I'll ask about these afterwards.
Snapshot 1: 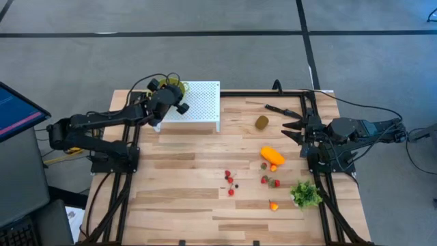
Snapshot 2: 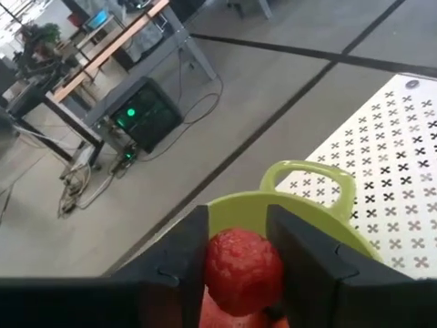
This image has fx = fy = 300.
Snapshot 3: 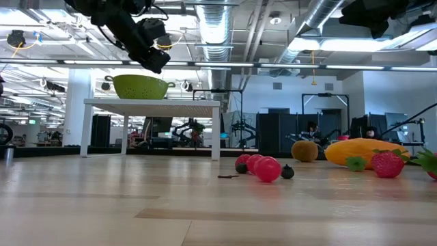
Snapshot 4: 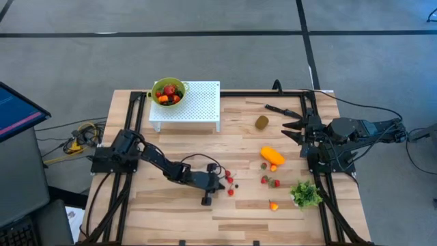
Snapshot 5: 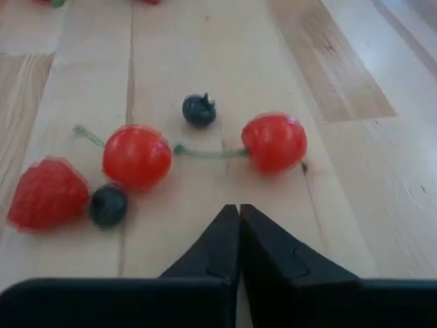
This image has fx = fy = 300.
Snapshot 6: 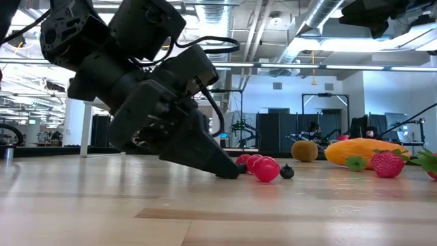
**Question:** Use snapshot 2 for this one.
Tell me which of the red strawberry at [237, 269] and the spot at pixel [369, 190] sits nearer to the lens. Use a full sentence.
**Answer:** Of the red strawberry at [237, 269] and the spot at pixel [369, 190], the shallower in depth is the red strawberry at [237, 269].

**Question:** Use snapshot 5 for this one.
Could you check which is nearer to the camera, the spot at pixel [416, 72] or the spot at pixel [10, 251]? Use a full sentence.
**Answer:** Looking at the spot at pixel [416, 72] and the spot at pixel [10, 251], what sits nearer the lens is the spot at pixel [10, 251].

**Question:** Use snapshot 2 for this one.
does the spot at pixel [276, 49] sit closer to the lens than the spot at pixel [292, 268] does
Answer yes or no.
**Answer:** No

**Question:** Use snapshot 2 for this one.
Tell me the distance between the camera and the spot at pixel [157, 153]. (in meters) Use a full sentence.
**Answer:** Seen from the camera, the spot at pixel [157, 153] lies at a depth of 2.85 m.

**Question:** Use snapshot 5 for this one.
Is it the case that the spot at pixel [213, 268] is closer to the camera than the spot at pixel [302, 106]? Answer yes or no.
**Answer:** Yes

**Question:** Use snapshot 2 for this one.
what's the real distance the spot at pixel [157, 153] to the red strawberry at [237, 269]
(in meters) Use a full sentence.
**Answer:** distance from the spot at pixel [157, 153] to the red strawberry at [237, 269] is roughly 2.83 m

